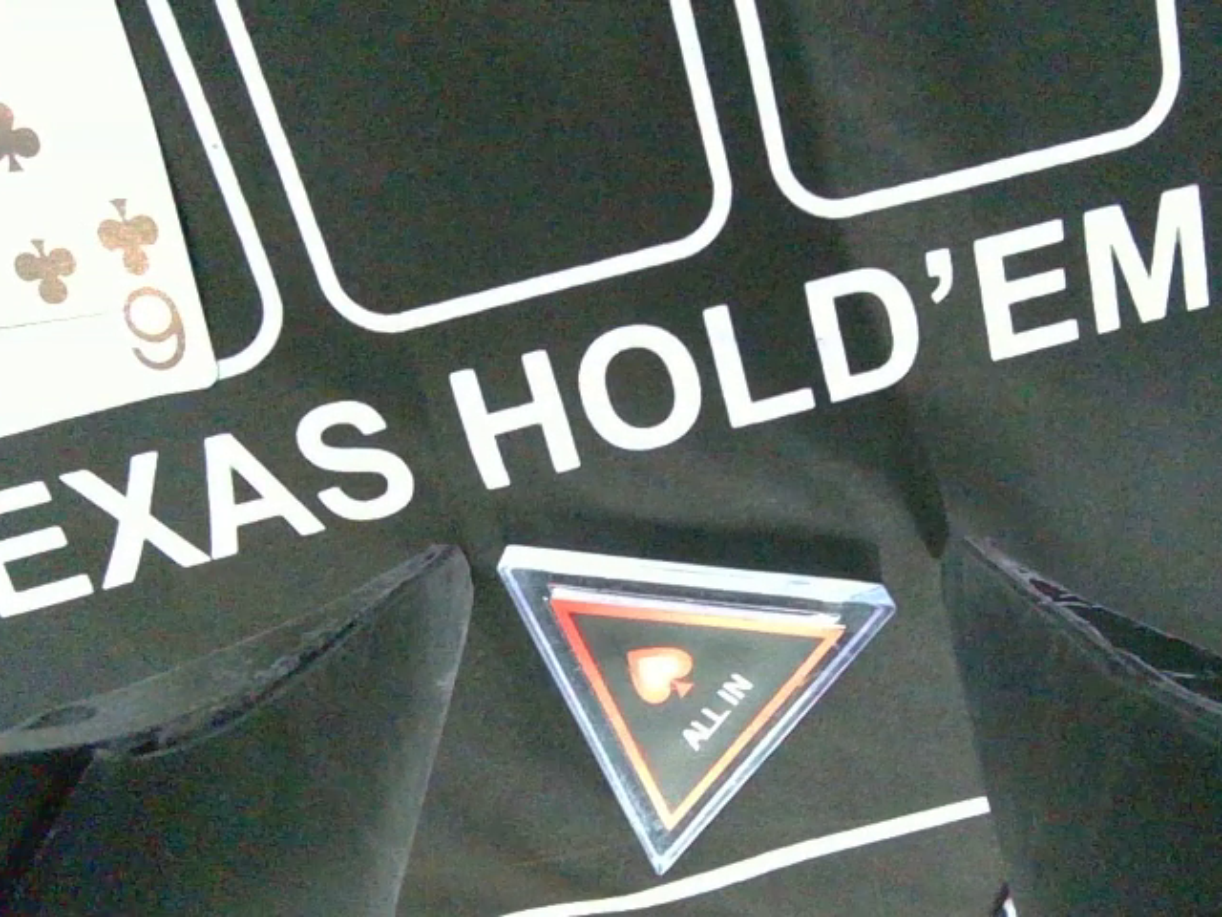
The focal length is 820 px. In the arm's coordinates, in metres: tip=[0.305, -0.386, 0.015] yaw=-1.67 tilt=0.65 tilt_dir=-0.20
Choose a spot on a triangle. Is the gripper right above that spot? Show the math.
Triangle: at (694, 654)
Going straight down, the gripper lands at: (698, 547)
Error right in the picture: about -0.001 m
Error up in the picture: about -0.017 m
Picture right, in the arm's axes = (cos(yaw), sin(yaw)) = (cos(-1.67), sin(-1.67)) = (-0.099, -0.995)
Picture up, in the arm's axes = (-sin(yaw), cos(yaw)) = (0.995, -0.099)
Move = error right * picture right + error up * picture up = -0.001 * (-0.099, -0.995) + (-0.017) * (0.995, -0.099) = (-0.017, 0.003) m
New position = tip + move = (0.305, -0.386) + (-0.017, 0.003) = (0.288, -0.383) m
Length of the move = sqrt((-0.017)^2 + 0.003^2) = 0.017 m
Lined up (within 0.02 m)? 0.017 < 0.02, so yes
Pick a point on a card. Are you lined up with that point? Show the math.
Card: at (52, 329)
Going straight down, the gripper lands at: (698, 547)
Error right in the picture: about -0.110 m
Error up in the picture: about 0.041 m
Picture right, in the arm's axes = (cos(yaw), sin(yaw)) = (cos(-1.67), sin(-1.67)) = (-0.099, -0.995)
Picture up, in the arm's axes = (-sin(yaw), cos(yaw)) = (0.995, -0.099)
Move = error right * picture right + error up * picture up = -0.110 * (-0.099, -0.995) + 0.041 * (0.995, -0.099) = (0.052, 0.105) m
New position = tip + move = (0.305, -0.386) + (0.052, 0.105) = (0.357, -0.281) m
Length of the move = sqrt(0.052^2 + 0.105^2) = 0.117 m
Lined up (within 0.02 m)? 0.117 >= 0.02, so no
